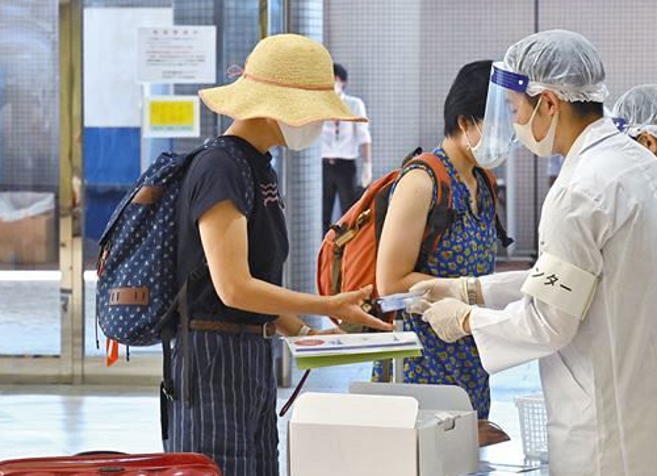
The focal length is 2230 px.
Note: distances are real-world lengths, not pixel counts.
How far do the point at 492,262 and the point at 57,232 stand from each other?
253 inches

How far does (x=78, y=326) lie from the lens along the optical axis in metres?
12.1

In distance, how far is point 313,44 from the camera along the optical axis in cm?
516

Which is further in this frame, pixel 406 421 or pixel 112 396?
pixel 112 396

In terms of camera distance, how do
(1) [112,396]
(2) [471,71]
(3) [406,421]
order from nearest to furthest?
(3) [406,421] → (2) [471,71] → (1) [112,396]

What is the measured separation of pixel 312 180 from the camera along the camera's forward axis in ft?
40.7

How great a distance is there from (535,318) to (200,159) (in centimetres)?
83

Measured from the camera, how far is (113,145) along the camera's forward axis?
39.5 ft

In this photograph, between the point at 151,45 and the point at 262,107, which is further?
the point at 151,45

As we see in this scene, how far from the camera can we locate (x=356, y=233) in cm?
611

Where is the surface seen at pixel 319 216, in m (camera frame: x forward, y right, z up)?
(12.60, -0.05, 0.12)

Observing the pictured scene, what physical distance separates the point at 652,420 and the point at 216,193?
40.5 inches

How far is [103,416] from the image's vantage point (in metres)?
10.8

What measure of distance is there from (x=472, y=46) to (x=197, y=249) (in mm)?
8323

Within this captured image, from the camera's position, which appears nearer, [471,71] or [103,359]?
[471,71]

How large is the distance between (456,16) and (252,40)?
165 centimetres

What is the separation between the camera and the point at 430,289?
17.5ft

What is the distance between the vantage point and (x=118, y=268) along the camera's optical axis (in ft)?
16.3

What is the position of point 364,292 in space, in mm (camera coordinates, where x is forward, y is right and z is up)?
(5152, 83, -126)

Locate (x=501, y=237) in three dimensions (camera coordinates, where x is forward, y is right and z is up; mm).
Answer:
(6290, 486, 2)

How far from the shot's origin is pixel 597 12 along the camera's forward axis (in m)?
13.3

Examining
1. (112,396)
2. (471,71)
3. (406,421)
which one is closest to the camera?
(406,421)

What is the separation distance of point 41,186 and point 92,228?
0.40 meters
